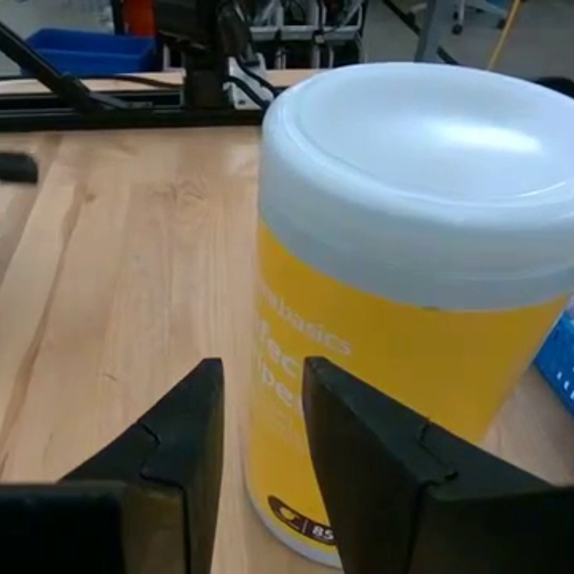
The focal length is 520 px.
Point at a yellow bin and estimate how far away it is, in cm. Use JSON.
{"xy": [448, 177], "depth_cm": 13.0}
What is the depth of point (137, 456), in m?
0.064
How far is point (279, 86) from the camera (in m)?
0.660
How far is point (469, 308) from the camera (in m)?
0.133
